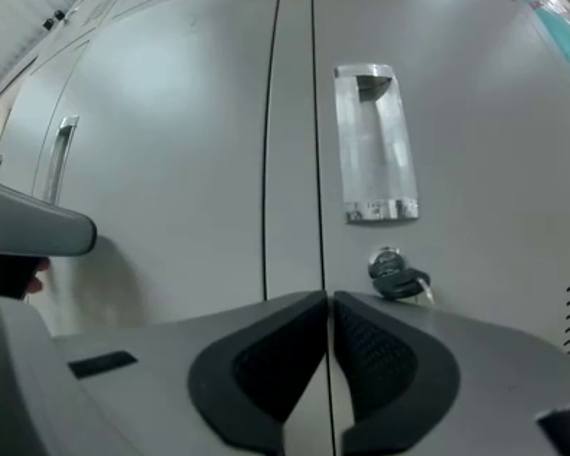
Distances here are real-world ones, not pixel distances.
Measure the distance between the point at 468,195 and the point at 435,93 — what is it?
7.4 centimetres

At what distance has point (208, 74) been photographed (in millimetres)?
141

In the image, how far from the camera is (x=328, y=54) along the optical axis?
12.2cm

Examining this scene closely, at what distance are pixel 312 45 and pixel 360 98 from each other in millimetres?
62

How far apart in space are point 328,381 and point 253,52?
0.762 feet

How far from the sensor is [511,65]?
0.087 metres

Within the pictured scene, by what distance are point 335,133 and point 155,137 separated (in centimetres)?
13.3

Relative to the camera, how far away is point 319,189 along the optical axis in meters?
0.120

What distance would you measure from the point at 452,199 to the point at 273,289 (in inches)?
4.56

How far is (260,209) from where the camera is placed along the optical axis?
12.7cm

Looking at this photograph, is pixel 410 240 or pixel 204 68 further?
pixel 204 68

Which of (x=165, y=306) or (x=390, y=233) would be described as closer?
(x=390, y=233)

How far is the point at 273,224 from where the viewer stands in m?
0.125

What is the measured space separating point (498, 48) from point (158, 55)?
1.049 feet

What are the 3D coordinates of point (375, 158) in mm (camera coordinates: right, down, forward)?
(52, -40, 113)

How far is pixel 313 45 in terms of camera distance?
0.409 ft

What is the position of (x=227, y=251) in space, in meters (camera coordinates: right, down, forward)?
(-0.034, 0.014, 0.130)

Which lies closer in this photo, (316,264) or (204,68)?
(316,264)

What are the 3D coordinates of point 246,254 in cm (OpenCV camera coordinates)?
(-2.2, 1.5, 12.8)

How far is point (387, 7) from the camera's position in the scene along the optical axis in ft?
0.369

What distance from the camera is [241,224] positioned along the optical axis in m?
0.129
